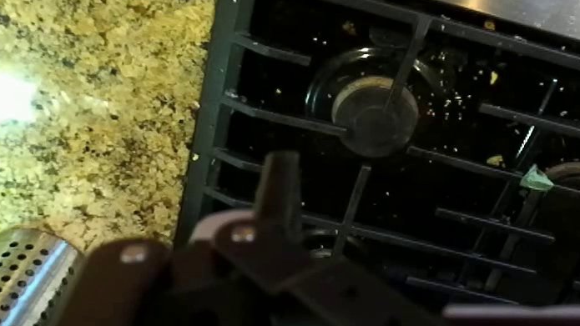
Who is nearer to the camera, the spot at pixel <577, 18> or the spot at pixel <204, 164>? The spot at pixel <577, 18>.
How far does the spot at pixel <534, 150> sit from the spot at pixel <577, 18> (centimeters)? Approx. 12.9 cm.
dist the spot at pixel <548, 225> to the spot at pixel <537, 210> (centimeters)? Approx. 2.2 cm.
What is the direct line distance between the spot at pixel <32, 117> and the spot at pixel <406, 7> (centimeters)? Approx. 37.3 cm.
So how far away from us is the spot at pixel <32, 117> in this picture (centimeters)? Approx. 61.5 cm.
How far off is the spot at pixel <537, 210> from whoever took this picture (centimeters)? Approx. 57.7 cm.
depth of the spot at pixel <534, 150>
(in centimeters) Approx. 54.5 cm.
